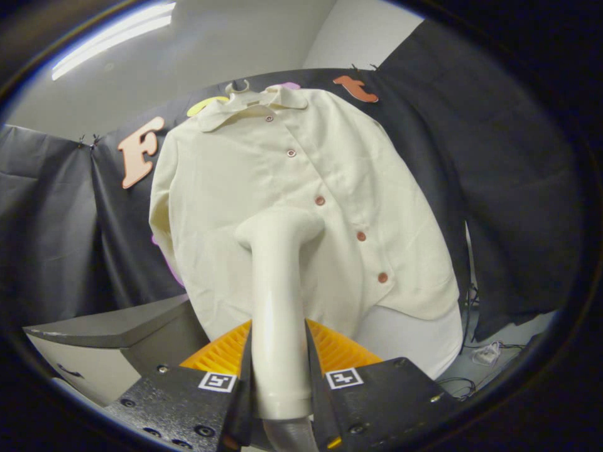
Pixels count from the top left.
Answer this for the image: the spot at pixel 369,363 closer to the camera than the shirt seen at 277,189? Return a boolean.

true

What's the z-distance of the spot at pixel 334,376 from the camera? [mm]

60 mm

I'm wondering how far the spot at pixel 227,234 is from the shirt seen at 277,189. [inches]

4.1 in

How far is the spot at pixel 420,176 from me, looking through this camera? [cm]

70.8 cm

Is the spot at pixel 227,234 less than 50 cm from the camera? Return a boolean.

true

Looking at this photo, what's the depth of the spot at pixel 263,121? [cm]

32.8 cm

